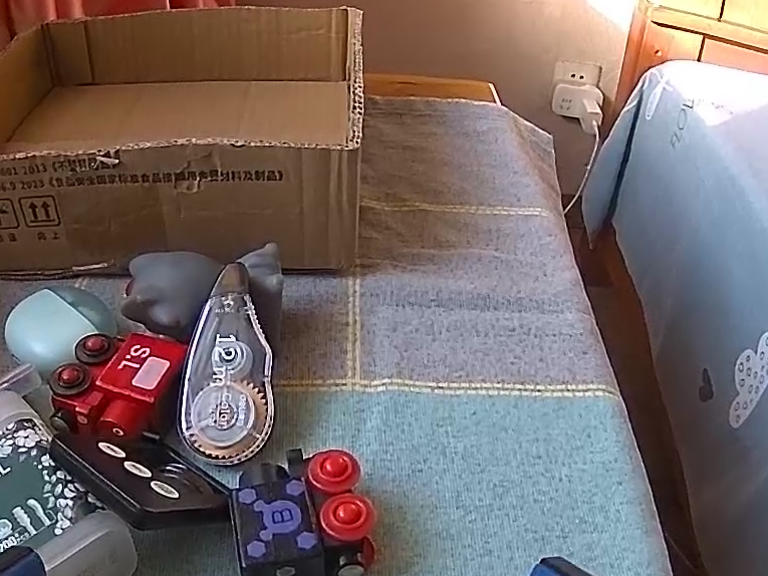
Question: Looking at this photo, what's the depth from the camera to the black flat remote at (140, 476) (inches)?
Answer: 10.3 inches

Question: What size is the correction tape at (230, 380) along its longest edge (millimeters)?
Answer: 85 millimeters

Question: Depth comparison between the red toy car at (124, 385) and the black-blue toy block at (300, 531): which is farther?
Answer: the red toy car

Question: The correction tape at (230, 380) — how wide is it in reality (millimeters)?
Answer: 37 millimeters

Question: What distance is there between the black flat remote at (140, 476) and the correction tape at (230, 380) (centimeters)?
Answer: 6.9 centimeters

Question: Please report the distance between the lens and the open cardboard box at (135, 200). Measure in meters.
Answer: 0.368 meters

